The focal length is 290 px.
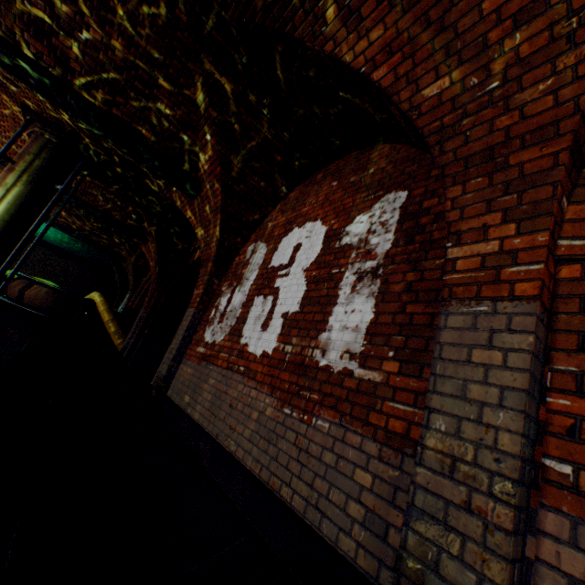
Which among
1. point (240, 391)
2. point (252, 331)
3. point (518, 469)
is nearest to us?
point (518, 469)

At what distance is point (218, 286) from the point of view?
18.5 ft

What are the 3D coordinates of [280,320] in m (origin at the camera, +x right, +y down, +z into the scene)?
(-0.15, 0.33, 3.46)

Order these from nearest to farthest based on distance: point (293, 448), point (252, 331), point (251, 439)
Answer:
1. point (293, 448)
2. point (251, 439)
3. point (252, 331)

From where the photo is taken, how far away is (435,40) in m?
2.11

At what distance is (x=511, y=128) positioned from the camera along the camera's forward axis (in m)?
1.79

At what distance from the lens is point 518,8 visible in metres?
1.74

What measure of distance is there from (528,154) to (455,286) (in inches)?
33.9

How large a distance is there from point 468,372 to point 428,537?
77 cm

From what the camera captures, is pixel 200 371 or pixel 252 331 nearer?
pixel 252 331

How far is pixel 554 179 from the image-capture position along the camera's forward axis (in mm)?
1562

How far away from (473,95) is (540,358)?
174 centimetres

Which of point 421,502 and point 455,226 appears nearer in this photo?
point 421,502

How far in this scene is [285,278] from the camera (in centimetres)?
385

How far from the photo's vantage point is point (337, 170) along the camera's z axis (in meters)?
4.19

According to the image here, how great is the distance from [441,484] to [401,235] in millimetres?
1904

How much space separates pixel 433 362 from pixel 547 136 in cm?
142

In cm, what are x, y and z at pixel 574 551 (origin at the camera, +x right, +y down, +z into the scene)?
(102, 94, 106)

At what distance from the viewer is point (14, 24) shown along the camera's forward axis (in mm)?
3840

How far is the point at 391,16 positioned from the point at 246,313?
3.44 m

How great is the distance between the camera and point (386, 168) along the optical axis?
3.30m

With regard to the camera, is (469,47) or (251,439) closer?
(469,47)

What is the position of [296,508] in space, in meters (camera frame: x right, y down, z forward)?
(0.03, 1.56, 2.11)
